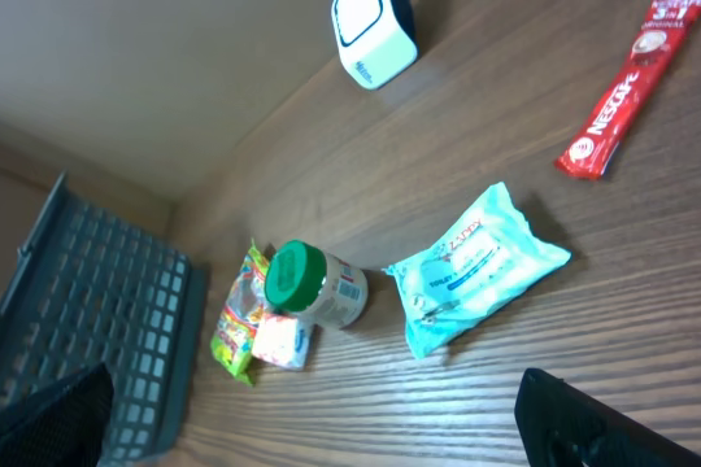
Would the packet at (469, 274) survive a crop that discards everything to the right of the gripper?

no

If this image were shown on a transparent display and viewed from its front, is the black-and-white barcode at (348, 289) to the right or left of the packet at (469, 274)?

left

